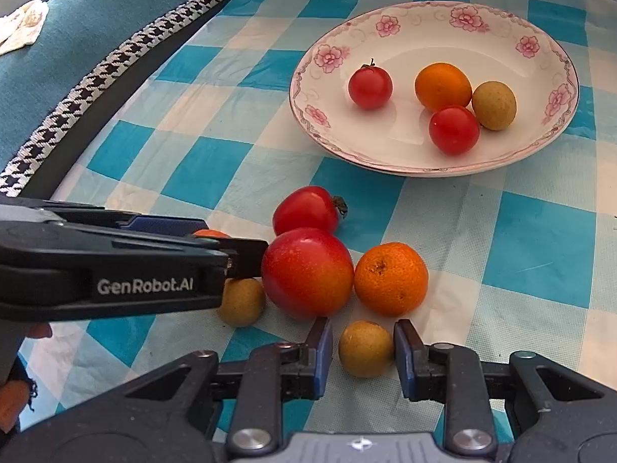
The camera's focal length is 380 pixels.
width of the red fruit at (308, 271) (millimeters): 41
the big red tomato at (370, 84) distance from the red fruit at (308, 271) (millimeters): 131
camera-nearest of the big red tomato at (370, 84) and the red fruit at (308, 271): red fruit
